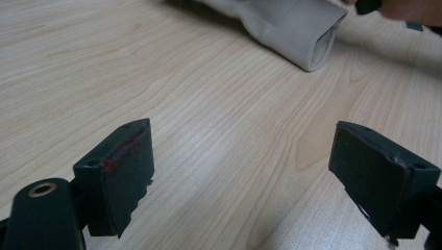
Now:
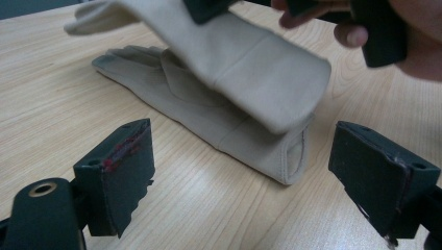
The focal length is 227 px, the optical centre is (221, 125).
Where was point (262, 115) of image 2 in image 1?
moved
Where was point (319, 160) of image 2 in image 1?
hidden
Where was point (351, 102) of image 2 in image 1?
[371, 88]
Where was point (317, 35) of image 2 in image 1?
hidden
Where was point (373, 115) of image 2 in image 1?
[394, 103]
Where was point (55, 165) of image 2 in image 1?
[43, 137]
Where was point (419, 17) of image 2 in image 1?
out of view
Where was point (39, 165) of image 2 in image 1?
[24, 136]
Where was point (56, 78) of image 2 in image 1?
[48, 42]
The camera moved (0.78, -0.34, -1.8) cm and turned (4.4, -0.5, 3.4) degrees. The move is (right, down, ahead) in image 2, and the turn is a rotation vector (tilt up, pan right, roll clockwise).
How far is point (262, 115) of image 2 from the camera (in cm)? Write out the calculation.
In image 1: it moved, so can't triangulate
Depth by eye ≈ 15.1 cm
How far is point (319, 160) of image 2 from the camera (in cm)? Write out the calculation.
In image 1: hidden, so can't triangulate
Depth by eye ≈ 17.5 cm
